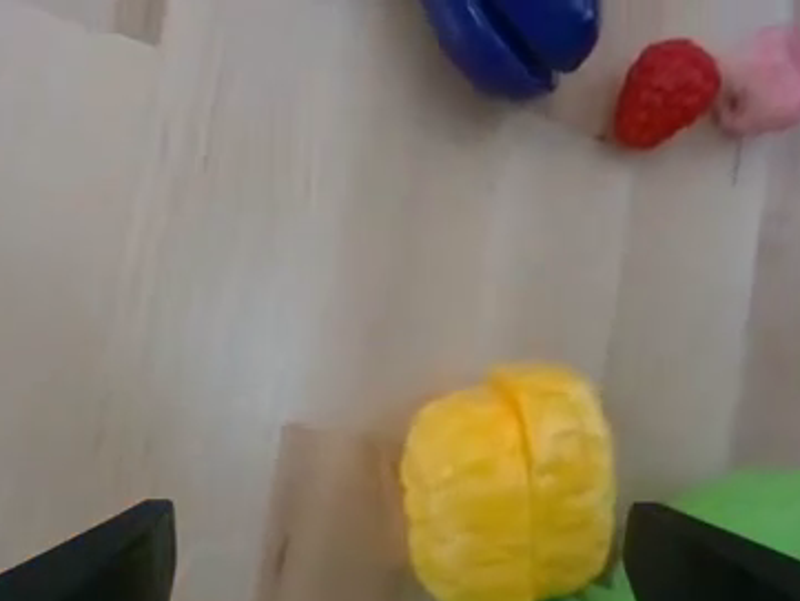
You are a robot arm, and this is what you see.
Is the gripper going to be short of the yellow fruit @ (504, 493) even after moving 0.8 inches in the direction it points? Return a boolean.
True
